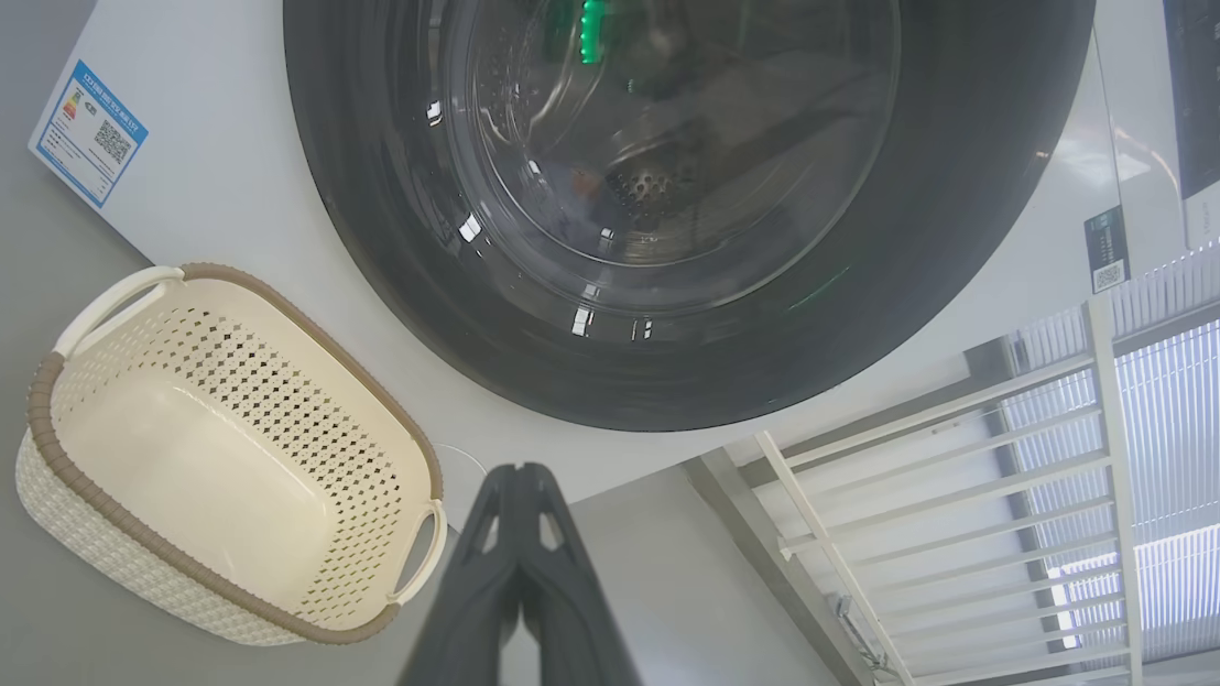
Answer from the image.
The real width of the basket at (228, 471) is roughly 29 cm.
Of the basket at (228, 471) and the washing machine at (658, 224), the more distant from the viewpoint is the basket.
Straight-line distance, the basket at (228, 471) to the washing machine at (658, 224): 44 cm.
